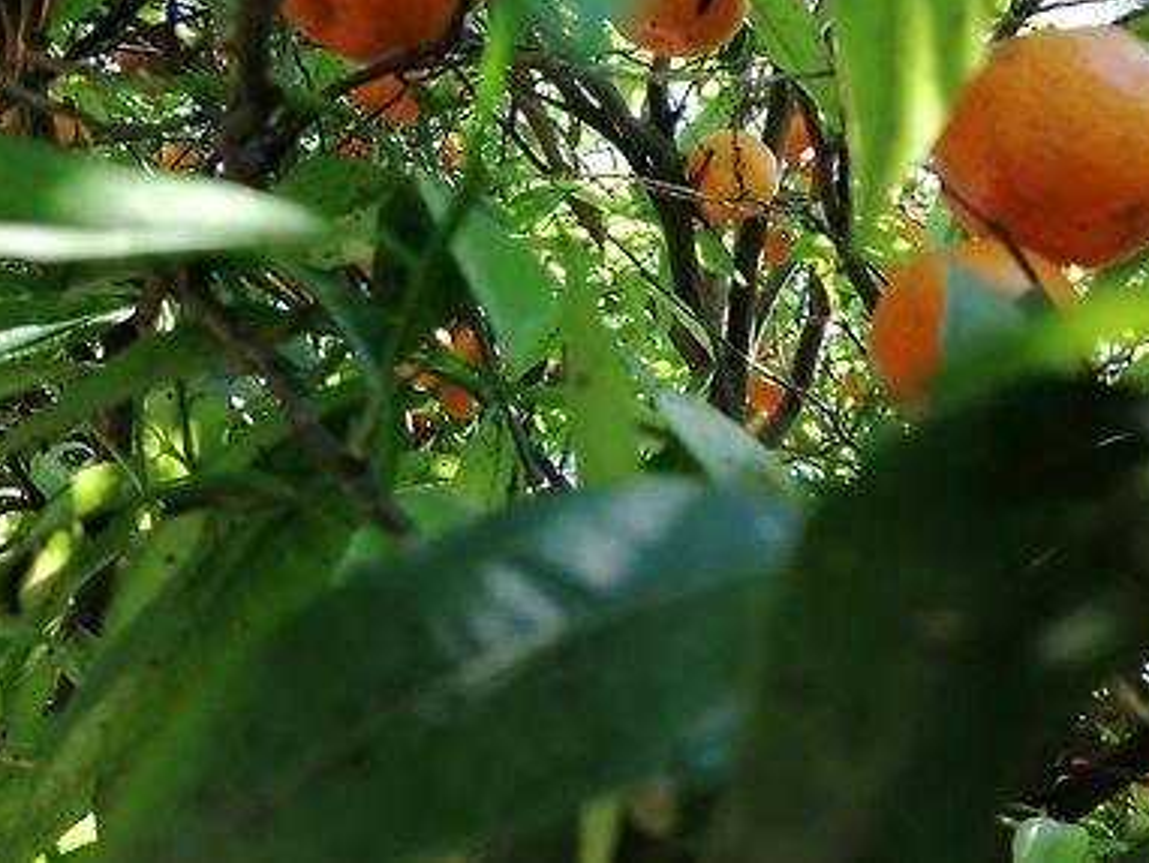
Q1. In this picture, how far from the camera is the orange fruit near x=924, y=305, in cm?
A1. 78.3 cm.

